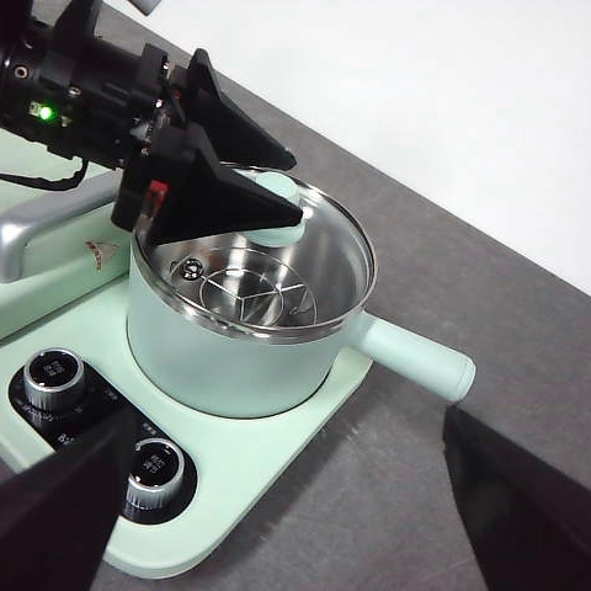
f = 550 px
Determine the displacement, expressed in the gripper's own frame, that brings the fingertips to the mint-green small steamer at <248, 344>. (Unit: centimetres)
You'd move 2.4 cm to the left, 6.6 cm down and 17.4 cm forward.

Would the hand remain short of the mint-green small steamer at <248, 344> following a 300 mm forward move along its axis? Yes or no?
no

